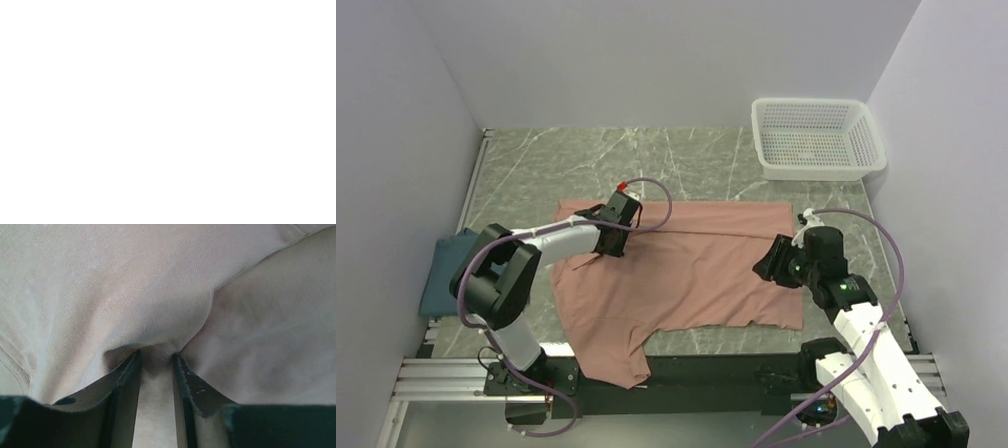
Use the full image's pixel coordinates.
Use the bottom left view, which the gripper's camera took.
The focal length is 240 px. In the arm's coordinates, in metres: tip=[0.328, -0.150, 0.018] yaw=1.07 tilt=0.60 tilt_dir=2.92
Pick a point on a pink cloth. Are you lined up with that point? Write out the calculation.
Pink cloth: at (125, 274)
Going straight down, the gripper lands at: (156, 358)
Gap right in the image ≈ -0.017 m
Gap up in the image ≈ 0.051 m
Image right, in the arm's axes = (cos(yaw), sin(yaw)) = (cos(1.07), sin(1.07)) = (0.480, 0.877)
Image up, in the arm's axes = (-sin(yaw), cos(yaw)) = (-0.877, 0.480)
Move = gap right × image right + gap up × image up = -0.017 × (0.480, 0.877) + 0.051 × (-0.877, 0.480) = (-0.053, 0.010) m
New position = tip + move = (0.328, -0.150) + (-0.053, 0.010) = (0.275, -0.140) m
Distance to move = √((-0.053)² + 0.010²) = 0.054 m
Lined up (within 0.02 m)? 0.054 ≥ 0.02, so no
